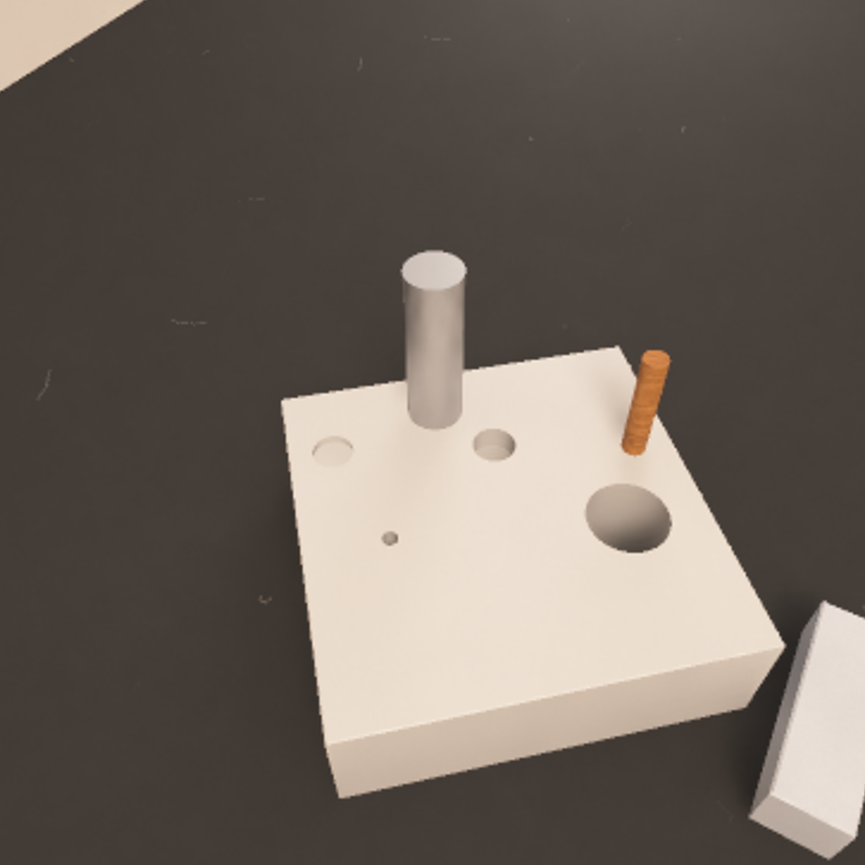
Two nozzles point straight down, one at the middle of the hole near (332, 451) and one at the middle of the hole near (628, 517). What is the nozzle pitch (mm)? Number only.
103
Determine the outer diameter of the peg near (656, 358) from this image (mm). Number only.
9
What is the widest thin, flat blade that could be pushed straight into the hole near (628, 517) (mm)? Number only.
28
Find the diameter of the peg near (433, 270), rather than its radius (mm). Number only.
20
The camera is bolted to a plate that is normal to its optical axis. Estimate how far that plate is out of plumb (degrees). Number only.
48
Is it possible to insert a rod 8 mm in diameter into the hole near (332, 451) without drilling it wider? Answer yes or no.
Yes.
